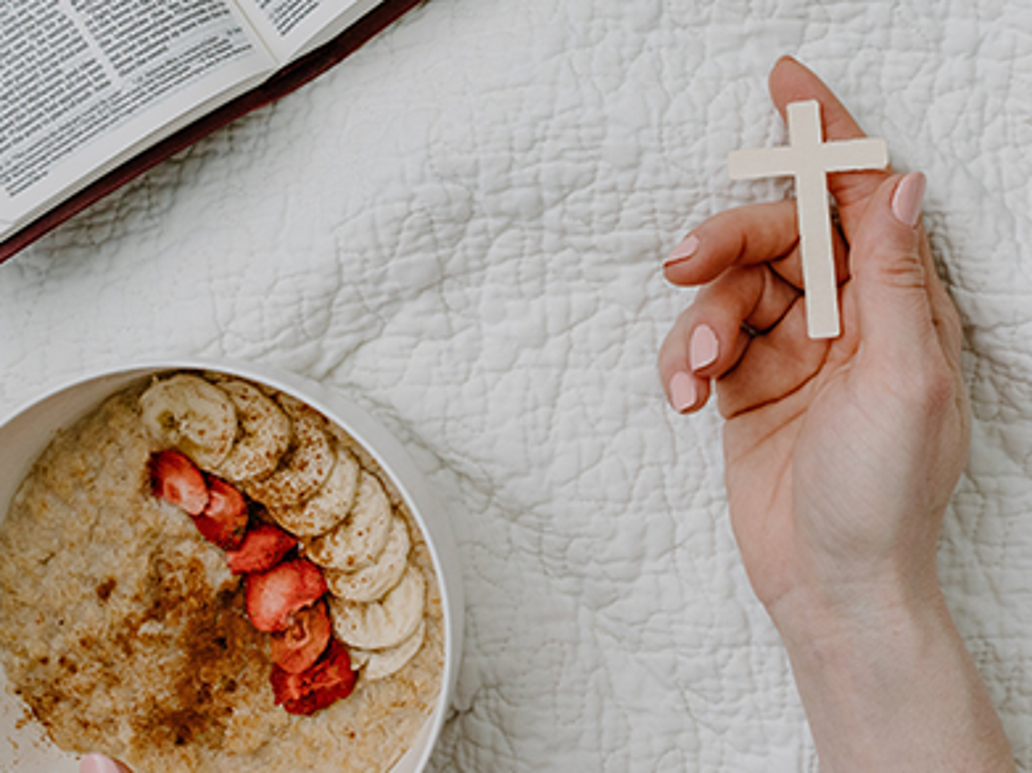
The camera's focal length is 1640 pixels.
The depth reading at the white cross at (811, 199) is 17.3 in.
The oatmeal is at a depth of 18.6 in.
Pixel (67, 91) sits 17.9 in from the camera.
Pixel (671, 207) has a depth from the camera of 19.3 in.
